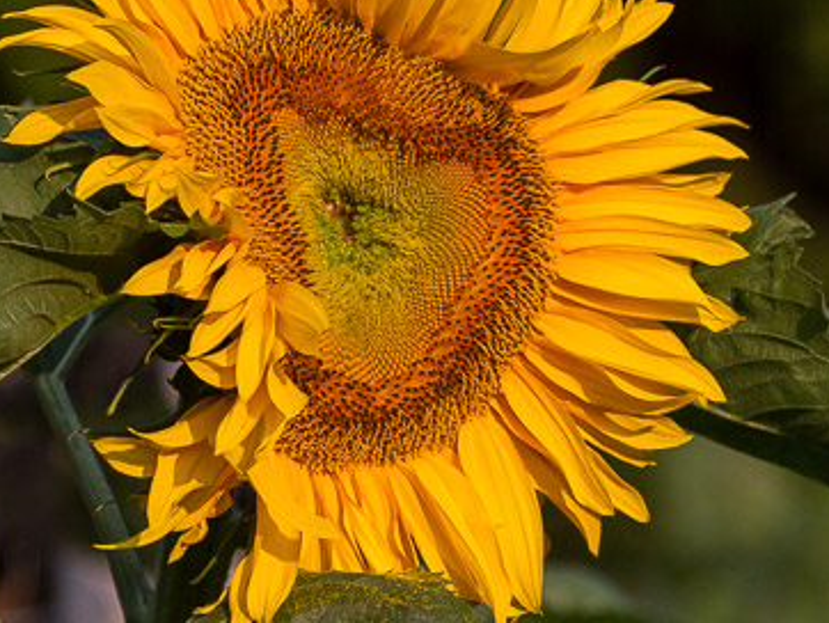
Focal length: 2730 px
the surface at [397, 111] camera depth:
81.3 cm
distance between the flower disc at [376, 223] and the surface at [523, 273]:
4.9 cm
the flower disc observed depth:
81.4 cm
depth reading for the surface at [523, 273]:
83.0 cm
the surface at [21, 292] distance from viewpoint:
73.9 cm
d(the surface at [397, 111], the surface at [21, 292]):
13.4 cm
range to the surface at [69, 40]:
75.8 cm
